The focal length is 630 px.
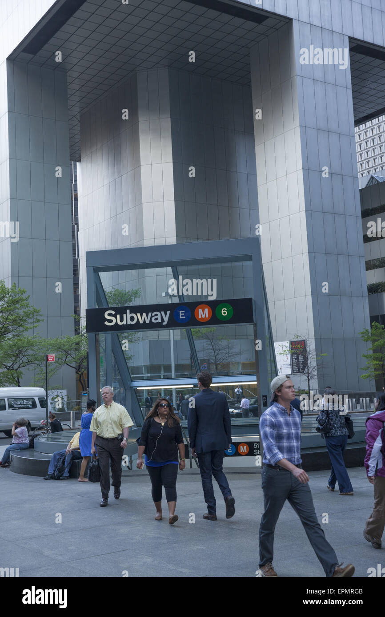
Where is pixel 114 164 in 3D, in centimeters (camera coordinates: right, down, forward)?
(-580, -1069, 4672)

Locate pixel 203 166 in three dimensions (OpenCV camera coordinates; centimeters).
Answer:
(81, -1011, 4475)

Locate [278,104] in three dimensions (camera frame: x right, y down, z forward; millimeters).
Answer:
(5261, -12586, 38656)

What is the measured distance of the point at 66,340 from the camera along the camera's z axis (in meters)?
40.3

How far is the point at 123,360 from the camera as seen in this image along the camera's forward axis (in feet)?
45.2

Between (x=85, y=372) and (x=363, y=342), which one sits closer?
(x=363, y=342)

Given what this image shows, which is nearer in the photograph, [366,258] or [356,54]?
[356,54]

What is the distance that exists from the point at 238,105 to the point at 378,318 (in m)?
19.9

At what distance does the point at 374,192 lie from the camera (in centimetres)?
5403

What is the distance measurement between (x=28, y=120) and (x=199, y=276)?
3300cm

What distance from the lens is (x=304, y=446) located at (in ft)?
41.6

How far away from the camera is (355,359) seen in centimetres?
3803

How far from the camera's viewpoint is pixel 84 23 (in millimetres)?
37094

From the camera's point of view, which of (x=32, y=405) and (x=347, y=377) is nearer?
(x=32, y=405)

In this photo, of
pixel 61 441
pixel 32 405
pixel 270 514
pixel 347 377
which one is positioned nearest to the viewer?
pixel 270 514

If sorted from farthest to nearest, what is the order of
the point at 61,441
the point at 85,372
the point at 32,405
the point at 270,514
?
the point at 85,372 → the point at 32,405 → the point at 61,441 → the point at 270,514

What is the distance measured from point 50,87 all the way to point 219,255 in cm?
3445

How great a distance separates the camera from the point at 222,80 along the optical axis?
46062 mm

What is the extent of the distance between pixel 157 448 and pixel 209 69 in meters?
40.6

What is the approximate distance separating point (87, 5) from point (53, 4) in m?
1.90

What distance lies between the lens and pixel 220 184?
45.7 metres

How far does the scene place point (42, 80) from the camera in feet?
138
